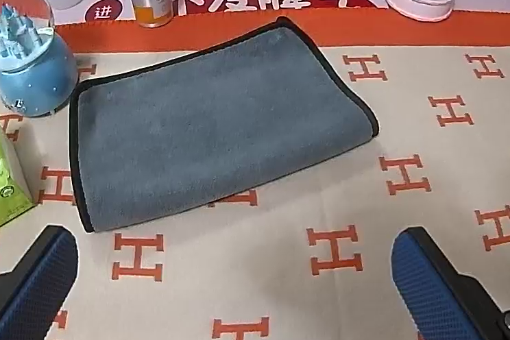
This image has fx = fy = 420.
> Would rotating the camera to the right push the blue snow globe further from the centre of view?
yes
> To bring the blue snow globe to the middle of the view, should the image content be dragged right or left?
right
